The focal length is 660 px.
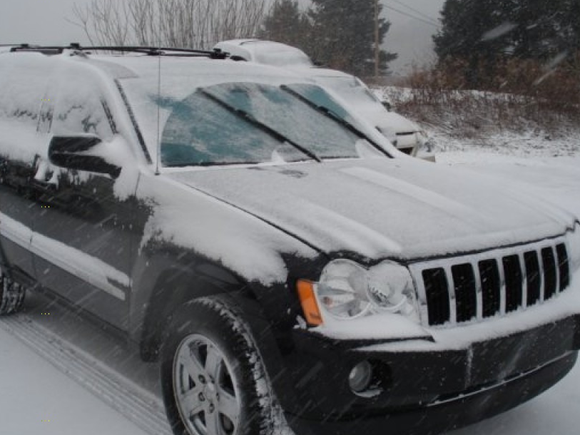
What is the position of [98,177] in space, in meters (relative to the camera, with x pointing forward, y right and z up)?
(3.25, -0.95, 0.20)

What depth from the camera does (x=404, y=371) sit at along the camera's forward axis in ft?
7.60

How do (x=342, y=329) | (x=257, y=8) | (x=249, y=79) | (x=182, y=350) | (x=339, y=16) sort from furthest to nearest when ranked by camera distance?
(x=339, y=16), (x=257, y=8), (x=249, y=79), (x=182, y=350), (x=342, y=329)

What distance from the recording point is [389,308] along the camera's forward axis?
239 centimetres

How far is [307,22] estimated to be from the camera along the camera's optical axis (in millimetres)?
29097

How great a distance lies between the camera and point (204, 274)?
2.70m

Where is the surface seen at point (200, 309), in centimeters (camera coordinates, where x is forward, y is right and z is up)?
(265, -36, -37)

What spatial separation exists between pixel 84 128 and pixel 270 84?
119 cm

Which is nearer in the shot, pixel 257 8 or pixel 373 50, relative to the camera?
pixel 257 8

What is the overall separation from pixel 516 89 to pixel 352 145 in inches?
758

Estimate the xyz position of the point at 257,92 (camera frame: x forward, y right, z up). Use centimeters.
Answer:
(392, -19, 74)

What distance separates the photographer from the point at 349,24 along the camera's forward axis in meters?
48.1

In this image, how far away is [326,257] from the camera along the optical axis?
2368mm

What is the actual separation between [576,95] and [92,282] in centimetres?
2101

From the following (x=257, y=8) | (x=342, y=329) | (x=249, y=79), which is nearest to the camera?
(x=342, y=329)

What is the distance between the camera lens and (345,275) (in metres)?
2.41

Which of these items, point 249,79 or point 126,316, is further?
point 249,79

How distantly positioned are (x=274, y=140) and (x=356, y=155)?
59 cm

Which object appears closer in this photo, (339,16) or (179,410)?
(179,410)

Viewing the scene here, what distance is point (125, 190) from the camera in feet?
10.1

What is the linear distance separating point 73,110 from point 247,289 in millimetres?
1786

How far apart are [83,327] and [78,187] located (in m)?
1.42

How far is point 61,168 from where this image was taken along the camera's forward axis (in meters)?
3.56
